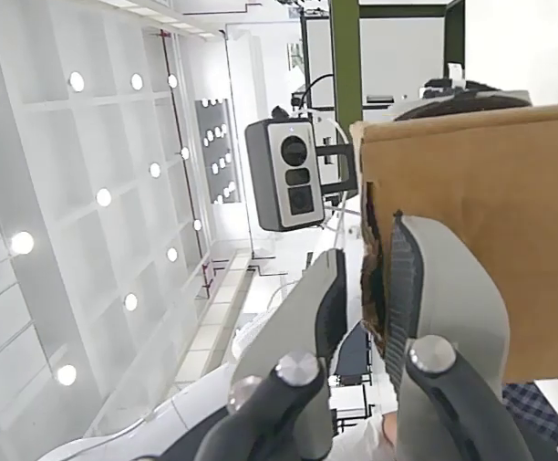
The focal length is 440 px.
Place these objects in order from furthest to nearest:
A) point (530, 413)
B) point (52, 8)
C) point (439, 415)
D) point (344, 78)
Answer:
1. point (52, 8)
2. point (344, 78)
3. point (530, 413)
4. point (439, 415)

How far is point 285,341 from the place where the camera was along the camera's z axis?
93 millimetres

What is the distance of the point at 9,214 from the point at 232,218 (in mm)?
3164

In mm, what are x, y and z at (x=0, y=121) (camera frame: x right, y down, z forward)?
(-2621, -1027, 4756)

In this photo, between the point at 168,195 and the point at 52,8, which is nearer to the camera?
the point at 52,8

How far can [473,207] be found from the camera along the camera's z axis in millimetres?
125

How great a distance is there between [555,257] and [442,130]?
0.056 metres

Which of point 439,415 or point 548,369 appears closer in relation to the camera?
point 439,415

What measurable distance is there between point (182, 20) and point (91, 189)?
2701mm

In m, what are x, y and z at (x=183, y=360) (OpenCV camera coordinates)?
(-1.344, 1.840, 6.554)

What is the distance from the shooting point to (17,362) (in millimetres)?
4515

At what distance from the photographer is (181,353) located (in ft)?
21.520

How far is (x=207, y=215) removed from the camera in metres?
7.501

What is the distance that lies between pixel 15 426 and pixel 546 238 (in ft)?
17.041

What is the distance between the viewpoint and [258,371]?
8.9 centimetres

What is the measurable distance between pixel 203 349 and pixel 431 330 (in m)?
6.765

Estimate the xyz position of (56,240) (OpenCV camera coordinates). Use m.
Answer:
(-2.243, 0.110, 5.025)

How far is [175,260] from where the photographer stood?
6999 mm

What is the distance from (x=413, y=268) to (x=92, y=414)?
5.751m

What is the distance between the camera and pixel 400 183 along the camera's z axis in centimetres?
12.8

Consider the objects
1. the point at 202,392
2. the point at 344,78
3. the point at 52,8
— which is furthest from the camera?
the point at 52,8

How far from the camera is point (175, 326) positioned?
6.519 m
